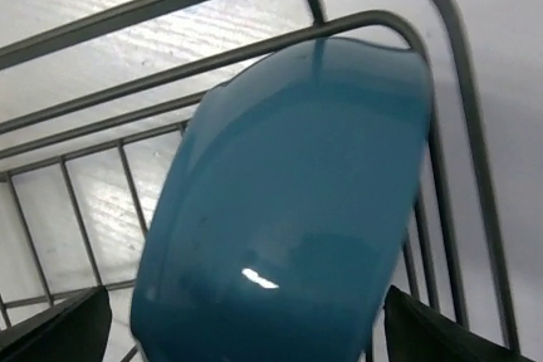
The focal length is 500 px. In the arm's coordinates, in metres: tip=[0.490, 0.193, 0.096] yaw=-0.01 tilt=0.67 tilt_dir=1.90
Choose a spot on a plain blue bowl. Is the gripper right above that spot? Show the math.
Plain blue bowl: pixel (278, 255)
Going straight down, the gripper lands at: (245, 301)
Gap right in the image ≈ 0.024 m
Gap up in the image ≈ 0.030 m
Image right, in the arm's axes = (cos(yaw), sin(yaw)) = (cos(-0.01), sin(-0.01)) = (1.000, -0.010)
Image up, in the arm's axes = (-sin(yaw), cos(yaw)) = (0.010, 1.000)
Move = gap right × image right + gap up × image up = 0.024 × (1.000, -0.010) + 0.030 × (0.010, 1.000) = (0.024, 0.030) m
Goal = tip + move = (0.490, 0.193) + (0.024, 0.030) = (0.514, 0.223) m
Distance to move = √(0.024² + 0.030²) = 0.038 m
Lined up (within 0.02 m)? 0.038 ≥ 0.02, so no
